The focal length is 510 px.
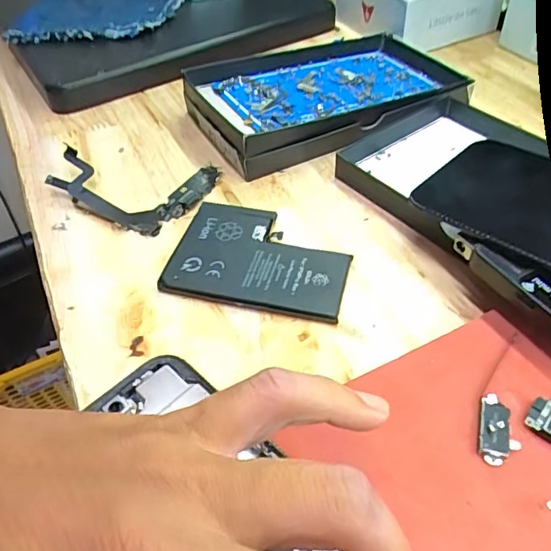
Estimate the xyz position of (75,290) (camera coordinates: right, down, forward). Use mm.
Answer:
(-100, 7, 255)

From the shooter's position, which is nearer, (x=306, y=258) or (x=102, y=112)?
(x=306, y=258)

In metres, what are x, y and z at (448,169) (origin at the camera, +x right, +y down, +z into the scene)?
(0.087, -0.054, 0.259)

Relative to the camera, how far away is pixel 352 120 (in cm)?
30.8

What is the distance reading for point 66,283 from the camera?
0.849 feet

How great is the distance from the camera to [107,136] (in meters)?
0.356

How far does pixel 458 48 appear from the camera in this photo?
1.307ft

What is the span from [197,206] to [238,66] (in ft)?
0.389

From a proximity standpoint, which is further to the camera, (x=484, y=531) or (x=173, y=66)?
(x=173, y=66)

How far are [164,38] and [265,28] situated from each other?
77mm

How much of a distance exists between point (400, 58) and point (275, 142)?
0.156m

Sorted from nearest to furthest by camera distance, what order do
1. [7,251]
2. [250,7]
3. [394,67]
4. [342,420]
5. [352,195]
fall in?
[342,420], [352,195], [394,67], [250,7], [7,251]

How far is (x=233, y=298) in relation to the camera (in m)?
0.243

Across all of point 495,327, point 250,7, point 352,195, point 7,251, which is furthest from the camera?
point 7,251

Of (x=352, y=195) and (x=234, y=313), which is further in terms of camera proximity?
(x=352, y=195)

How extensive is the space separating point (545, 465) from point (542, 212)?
4.22 inches

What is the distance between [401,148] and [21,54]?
0.323 meters

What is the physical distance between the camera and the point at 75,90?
360mm

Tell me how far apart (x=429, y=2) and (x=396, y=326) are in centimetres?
25.6

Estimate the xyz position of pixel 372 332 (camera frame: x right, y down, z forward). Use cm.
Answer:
(4.4, 2.6, 23.2)

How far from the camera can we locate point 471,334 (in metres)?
0.219

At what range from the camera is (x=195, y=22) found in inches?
16.76

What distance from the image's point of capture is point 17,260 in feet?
2.926
